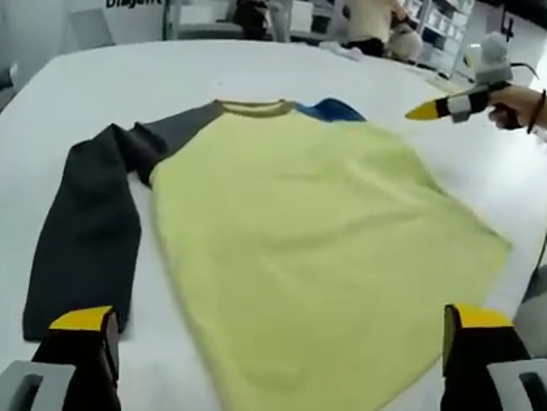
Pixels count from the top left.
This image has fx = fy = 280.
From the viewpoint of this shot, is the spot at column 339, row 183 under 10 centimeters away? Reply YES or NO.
NO
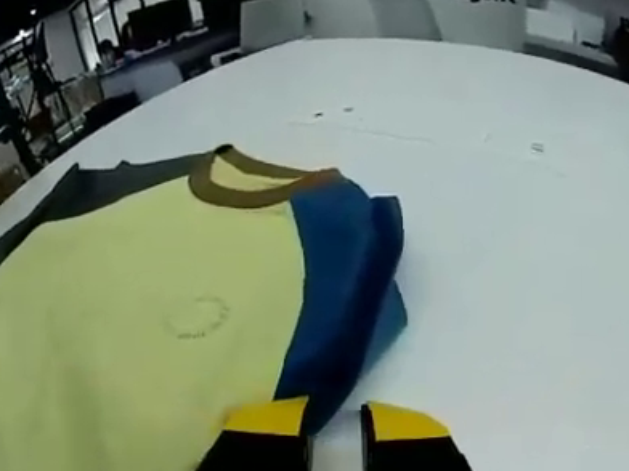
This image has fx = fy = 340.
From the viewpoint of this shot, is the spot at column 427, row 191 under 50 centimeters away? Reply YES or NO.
YES
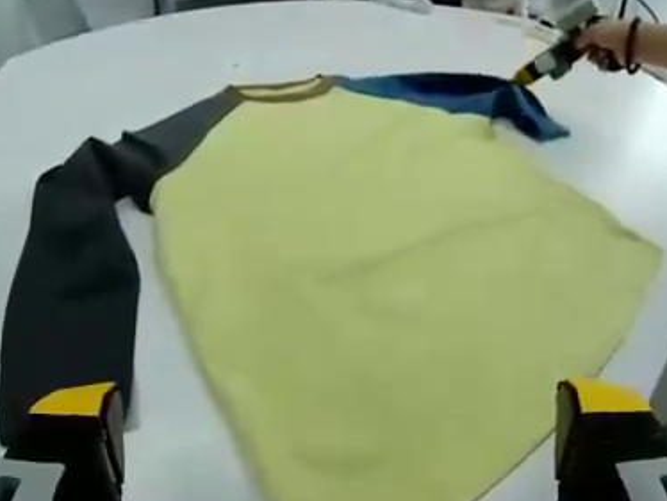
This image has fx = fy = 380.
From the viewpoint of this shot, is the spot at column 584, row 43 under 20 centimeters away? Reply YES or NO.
NO
